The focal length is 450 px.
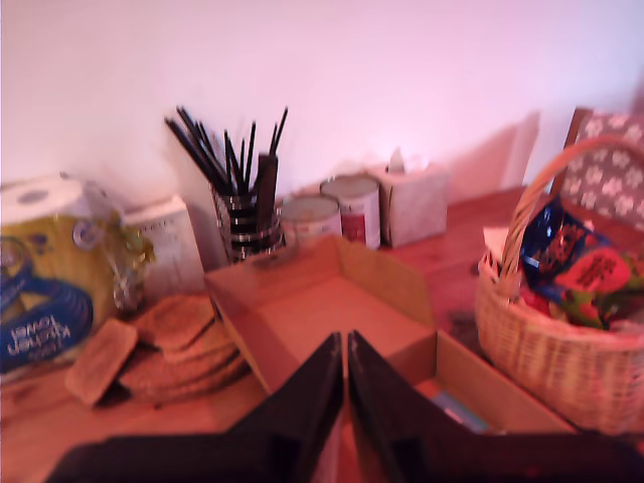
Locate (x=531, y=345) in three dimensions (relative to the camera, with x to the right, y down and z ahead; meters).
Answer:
(0.187, 0.091, 0.422)

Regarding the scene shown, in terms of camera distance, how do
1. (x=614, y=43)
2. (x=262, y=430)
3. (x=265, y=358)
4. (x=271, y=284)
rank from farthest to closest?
(x=614, y=43) > (x=271, y=284) > (x=265, y=358) > (x=262, y=430)

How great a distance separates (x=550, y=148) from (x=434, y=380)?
69.2cm

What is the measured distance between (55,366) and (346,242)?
41.2 cm

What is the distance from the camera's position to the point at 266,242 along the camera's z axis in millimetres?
677

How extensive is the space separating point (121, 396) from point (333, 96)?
1.723 feet

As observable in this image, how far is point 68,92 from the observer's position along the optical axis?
0.58 m

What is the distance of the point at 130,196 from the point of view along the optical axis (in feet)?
2.19

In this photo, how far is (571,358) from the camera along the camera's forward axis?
0.40 m

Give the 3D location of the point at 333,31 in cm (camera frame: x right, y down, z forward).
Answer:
(0.7, -32.4, 68.7)

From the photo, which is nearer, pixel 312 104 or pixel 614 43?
pixel 312 104

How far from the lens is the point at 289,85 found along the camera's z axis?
0.69m

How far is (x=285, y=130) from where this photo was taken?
722mm

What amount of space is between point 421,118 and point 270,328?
484 mm

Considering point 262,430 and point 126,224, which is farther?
point 126,224

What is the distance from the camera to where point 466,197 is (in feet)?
3.09

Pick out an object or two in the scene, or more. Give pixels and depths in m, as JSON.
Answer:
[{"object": "box", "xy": [332, 303], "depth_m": 0.581}, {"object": "basket", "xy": [543, 352], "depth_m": 0.414}]

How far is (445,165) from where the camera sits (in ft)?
2.90
